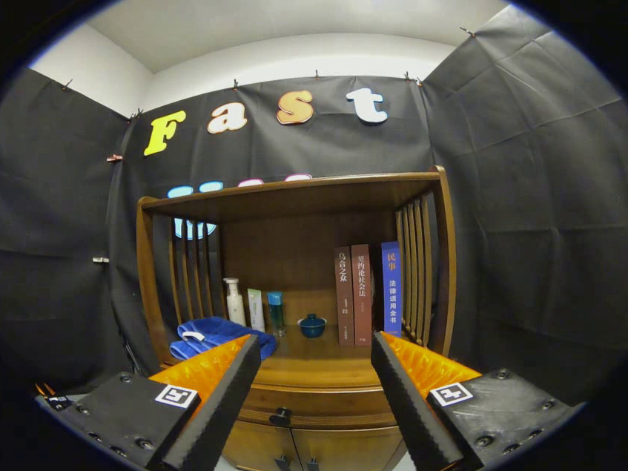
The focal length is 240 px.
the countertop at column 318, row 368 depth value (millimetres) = 402
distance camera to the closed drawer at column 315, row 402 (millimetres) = 311
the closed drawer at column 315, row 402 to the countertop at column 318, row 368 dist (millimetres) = 94
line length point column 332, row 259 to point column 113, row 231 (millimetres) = 1264
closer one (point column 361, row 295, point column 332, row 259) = point column 361, row 295
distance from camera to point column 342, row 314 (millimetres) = 504
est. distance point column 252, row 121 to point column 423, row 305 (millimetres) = 1143
